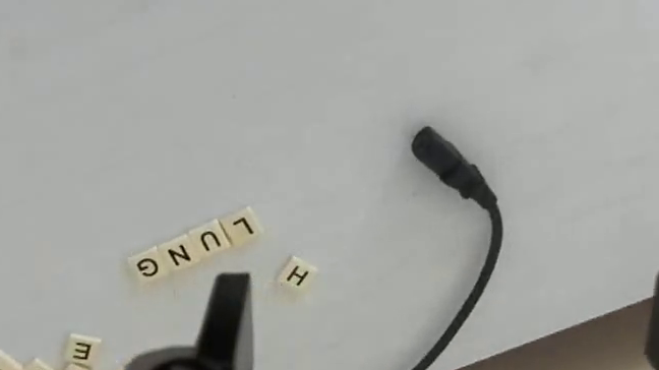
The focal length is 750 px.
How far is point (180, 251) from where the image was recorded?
42.3 centimetres

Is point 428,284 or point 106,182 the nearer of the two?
point 106,182

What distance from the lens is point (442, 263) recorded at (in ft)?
1.500

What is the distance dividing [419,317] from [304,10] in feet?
0.677

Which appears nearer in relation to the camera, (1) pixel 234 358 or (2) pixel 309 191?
(1) pixel 234 358

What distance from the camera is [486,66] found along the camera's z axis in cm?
41.1

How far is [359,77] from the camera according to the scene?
401 millimetres

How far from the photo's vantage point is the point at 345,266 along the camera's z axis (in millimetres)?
446

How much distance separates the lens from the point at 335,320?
461 mm

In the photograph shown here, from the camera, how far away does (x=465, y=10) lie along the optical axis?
0.397 meters

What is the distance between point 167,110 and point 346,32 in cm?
10.2

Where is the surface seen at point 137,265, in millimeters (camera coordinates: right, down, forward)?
(-109, 46, 421)

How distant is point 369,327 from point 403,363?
0.039 metres

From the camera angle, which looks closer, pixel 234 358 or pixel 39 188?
pixel 234 358

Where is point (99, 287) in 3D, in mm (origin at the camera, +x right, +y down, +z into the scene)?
(-132, 59, 425)

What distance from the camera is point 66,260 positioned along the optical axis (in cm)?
41.5

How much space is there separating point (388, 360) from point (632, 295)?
0.166 metres

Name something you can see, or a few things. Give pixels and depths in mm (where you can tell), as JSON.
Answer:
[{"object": "plug", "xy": [448, 162], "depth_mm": 406}, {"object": "black cable", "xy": [474, 293]}]
